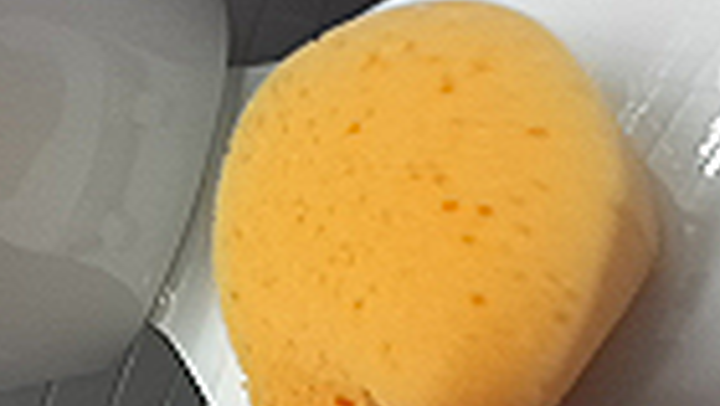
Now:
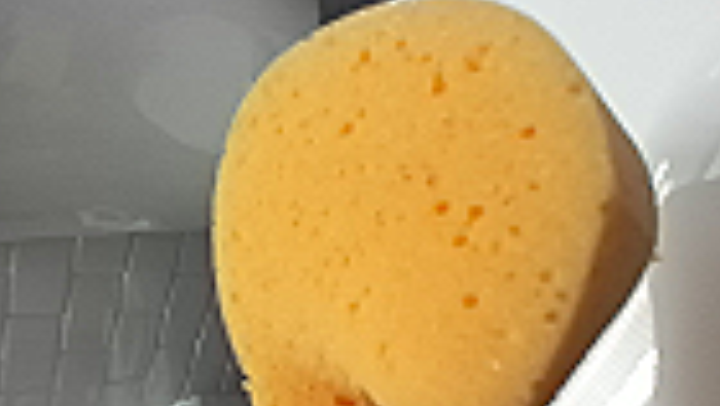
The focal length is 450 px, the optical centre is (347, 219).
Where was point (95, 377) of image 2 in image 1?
out of view
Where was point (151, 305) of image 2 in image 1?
out of view
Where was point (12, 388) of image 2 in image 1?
out of view
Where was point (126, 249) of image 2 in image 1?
out of view
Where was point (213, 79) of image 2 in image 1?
out of view
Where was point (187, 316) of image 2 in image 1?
out of view
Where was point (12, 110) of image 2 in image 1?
out of view
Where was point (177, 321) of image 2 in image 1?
out of view
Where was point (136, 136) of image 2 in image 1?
out of view
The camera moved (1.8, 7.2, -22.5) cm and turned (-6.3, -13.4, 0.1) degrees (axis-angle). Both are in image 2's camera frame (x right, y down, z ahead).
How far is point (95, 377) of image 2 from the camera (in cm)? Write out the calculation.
Match in image 1: out of view, so can't triangulate
Estimated depth ≈ 81.0 cm
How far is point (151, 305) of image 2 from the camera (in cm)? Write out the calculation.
Match in image 1: out of view, so can't triangulate
Estimated depth ≈ 79.9 cm
